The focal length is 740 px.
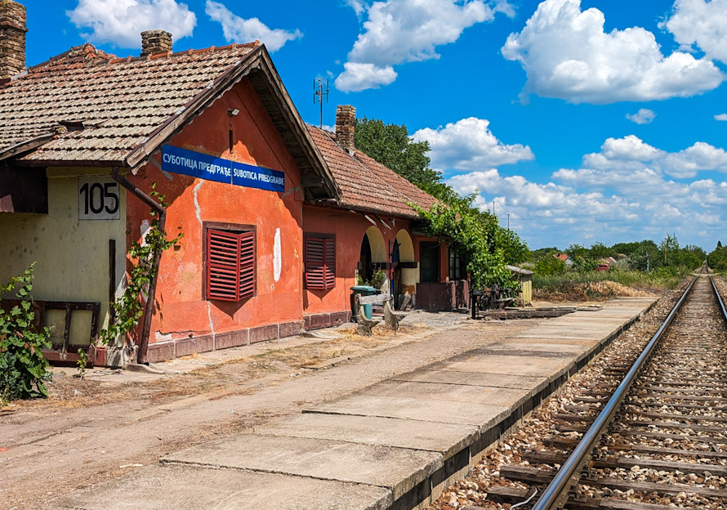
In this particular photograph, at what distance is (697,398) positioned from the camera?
9729 mm

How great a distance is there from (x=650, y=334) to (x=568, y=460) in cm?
1286

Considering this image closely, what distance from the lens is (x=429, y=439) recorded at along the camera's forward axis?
623 centimetres

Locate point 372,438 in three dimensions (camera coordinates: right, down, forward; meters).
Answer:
(0.08, 1.55, 6.35)

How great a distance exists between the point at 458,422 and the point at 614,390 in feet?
13.1

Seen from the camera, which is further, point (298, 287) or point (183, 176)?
point (298, 287)

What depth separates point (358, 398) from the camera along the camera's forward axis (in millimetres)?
8399

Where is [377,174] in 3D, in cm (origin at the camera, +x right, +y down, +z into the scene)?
(48, -275, 2516)

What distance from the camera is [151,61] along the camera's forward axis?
1393 cm

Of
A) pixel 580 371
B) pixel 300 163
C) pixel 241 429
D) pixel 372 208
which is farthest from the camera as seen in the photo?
pixel 372 208

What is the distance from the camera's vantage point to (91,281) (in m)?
11.1

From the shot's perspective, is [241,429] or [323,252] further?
[323,252]

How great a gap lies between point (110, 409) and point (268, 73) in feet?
24.0

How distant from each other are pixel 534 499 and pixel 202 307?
809 cm

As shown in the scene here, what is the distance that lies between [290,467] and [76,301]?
22.5ft

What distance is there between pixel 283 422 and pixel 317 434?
2.31 feet

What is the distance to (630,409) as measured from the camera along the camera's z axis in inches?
346

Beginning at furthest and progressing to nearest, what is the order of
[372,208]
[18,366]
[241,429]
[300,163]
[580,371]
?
1. [372,208]
2. [300,163]
3. [580,371]
4. [18,366]
5. [241,429]

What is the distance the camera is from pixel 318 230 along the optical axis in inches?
677

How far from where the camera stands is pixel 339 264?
18333mm

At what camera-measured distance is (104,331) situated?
1091 cm

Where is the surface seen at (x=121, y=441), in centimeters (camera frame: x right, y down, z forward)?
(-221, 169, 682)

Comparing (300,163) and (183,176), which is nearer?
(183,176)
